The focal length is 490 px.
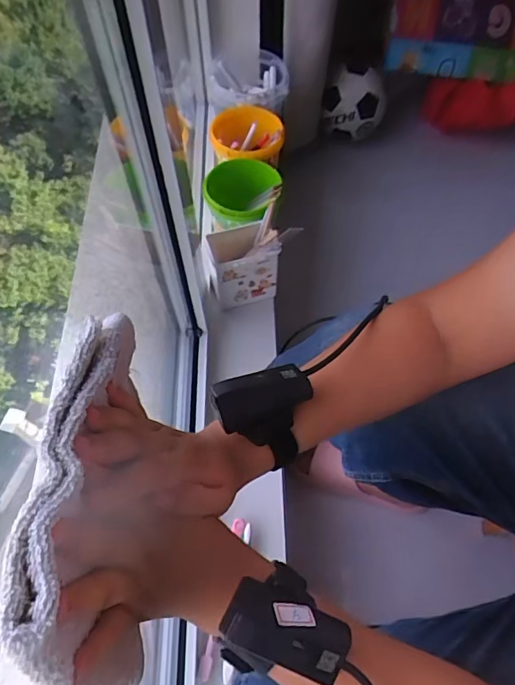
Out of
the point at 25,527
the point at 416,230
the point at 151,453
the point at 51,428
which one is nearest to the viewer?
the point at 25,527

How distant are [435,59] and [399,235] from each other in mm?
485

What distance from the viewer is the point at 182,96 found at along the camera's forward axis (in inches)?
41.12

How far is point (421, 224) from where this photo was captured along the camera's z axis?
1549mm

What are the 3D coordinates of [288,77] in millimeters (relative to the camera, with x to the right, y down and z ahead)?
(67, -559, 1045)

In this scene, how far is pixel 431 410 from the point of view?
0.451 metres

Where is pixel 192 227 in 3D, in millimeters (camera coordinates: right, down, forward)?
(-112, -198, 851)

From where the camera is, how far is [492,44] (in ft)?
4.344

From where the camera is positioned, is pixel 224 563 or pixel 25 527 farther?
pixel 224 563

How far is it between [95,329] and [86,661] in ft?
0.552

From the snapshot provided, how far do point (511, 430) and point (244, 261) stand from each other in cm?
45.8

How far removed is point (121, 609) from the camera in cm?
27.0

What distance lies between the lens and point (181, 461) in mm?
292

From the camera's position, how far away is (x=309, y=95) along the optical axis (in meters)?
1.210

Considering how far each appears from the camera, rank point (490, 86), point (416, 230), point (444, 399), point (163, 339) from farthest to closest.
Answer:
1. point (416, 230)
2. point (490, 86)
3. point (163, 339)
4. point (444, 399)

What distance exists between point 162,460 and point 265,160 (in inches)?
28.72

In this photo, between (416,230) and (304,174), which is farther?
(416,230)

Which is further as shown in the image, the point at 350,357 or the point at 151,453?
the point at 350,357

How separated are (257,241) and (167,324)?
0.198 m

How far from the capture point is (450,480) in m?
0.481

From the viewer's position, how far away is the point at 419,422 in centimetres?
45.9

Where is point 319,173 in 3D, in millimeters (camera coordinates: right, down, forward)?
(173, -468, 1367)

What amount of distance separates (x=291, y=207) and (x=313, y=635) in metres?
1.273
